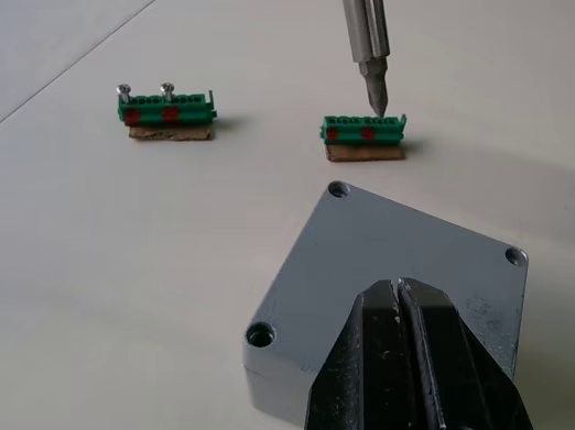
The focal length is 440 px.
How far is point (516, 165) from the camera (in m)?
0.272
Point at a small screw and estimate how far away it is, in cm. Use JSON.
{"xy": [167, 87], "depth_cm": 22.3}
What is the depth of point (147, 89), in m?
0.256
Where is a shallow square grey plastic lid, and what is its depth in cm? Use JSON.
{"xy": [360, 238], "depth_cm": 14.9}
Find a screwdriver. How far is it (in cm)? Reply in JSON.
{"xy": [372, 53], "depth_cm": 13.8}
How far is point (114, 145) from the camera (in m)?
0.228
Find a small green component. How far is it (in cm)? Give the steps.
Location: (338, 130)
Edge pixels: (321, 129), (403, 129)
Apparent span = 403 - 321 = 82 px
True span ≈ 4.7 cm
Depth = focal length · true span / apparent span = 440 · 4.7 / 82 = 25.2 cm
